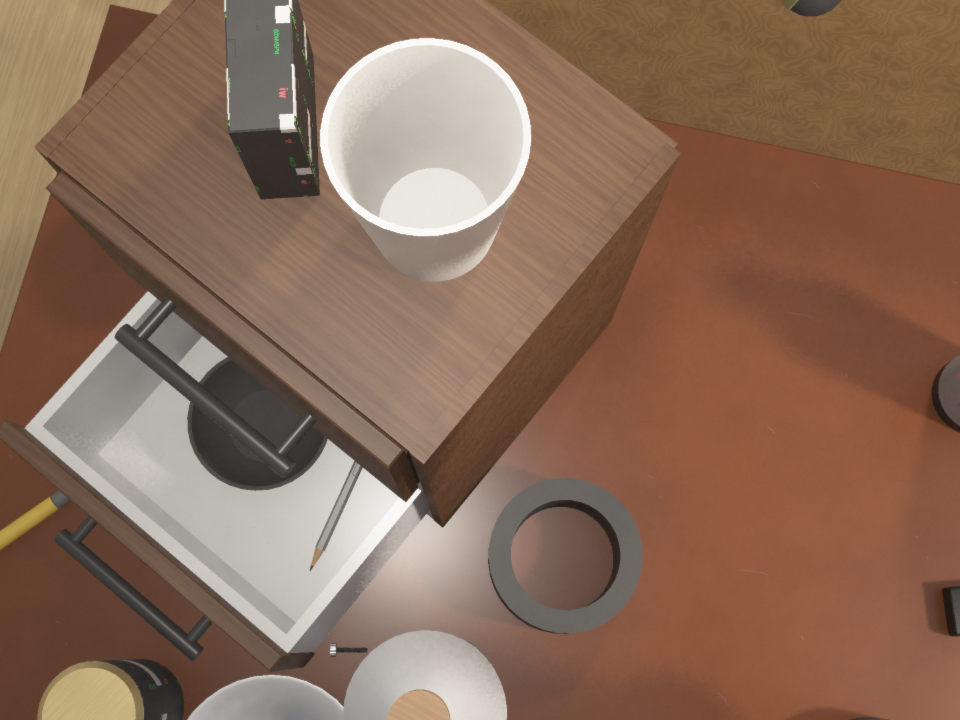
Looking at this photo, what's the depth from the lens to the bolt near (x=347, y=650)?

~91.7 centimetres

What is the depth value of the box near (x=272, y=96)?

~55.5 centimetres

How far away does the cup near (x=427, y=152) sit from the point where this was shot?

~62.0 centimetres

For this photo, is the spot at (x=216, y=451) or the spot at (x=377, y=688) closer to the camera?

the spot at (x=377, y=688)

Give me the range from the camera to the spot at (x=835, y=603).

~93.1 centimetres

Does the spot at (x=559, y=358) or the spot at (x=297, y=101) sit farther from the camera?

the spot at (x=559, y=358)

